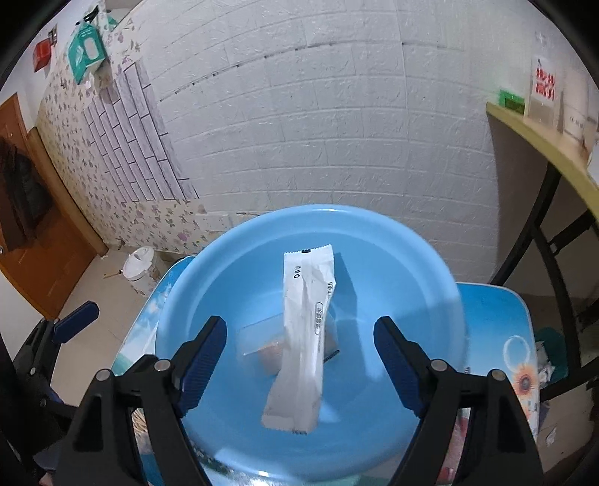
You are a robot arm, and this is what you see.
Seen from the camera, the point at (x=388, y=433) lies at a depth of 104 mm.
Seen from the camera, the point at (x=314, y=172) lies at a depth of 584 mm.
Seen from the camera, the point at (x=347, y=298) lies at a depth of 262 mm.
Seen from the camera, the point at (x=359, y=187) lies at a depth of 576 mm.
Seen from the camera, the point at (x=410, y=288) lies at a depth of 198 mm.
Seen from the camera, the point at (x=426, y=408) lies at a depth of 53 mm.
